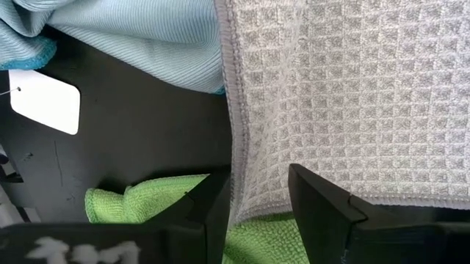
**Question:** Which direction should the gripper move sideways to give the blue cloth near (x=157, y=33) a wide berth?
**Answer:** right

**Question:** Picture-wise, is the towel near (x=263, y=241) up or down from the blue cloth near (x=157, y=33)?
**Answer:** down

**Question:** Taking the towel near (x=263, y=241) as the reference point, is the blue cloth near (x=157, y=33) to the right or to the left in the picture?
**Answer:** left

